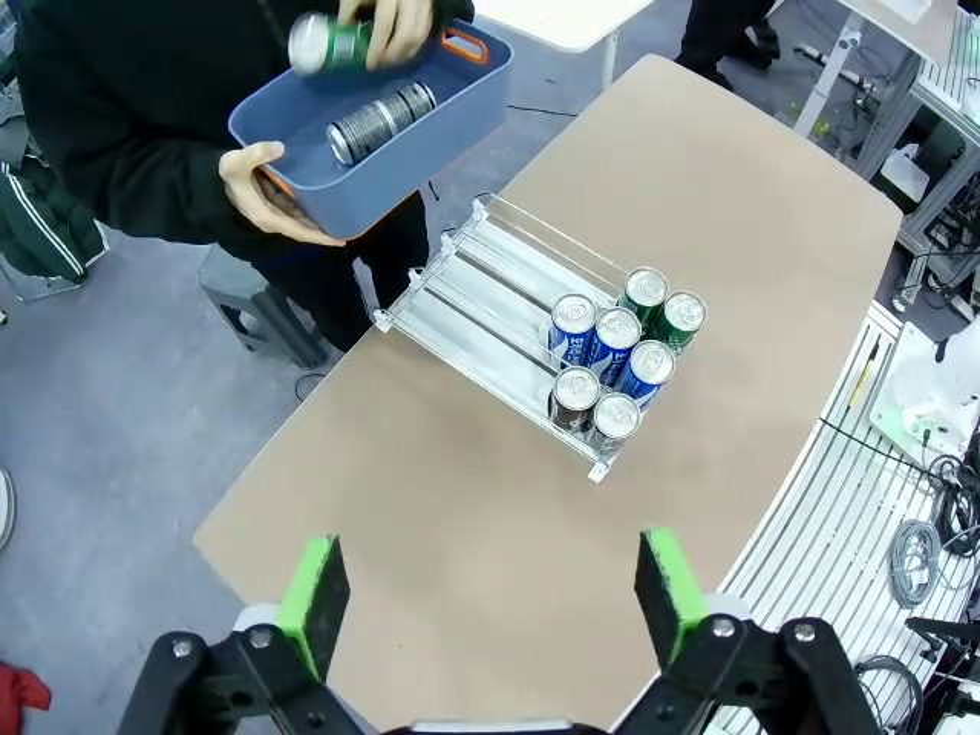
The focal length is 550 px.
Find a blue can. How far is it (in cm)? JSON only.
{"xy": [648, 371], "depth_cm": 58.7}
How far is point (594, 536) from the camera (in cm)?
66.6
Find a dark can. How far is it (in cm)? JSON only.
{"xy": [576, 386], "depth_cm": 60.3}
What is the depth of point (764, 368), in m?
0.725
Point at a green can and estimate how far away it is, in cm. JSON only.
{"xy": [325, 45], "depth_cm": 47.9}
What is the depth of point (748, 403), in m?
0.711
